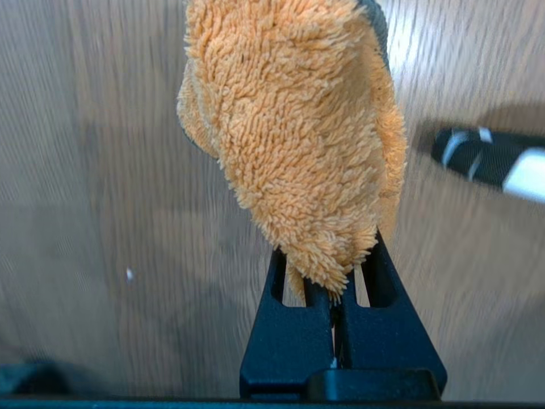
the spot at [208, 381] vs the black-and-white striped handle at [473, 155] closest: The black-and-white striped handle at [473, 155].
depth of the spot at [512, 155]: 25 cm.
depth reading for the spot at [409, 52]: 33 cm.
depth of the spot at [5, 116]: 37 cm.
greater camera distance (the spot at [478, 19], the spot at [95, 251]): The spot at [95, 251].
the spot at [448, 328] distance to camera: 44 cm.
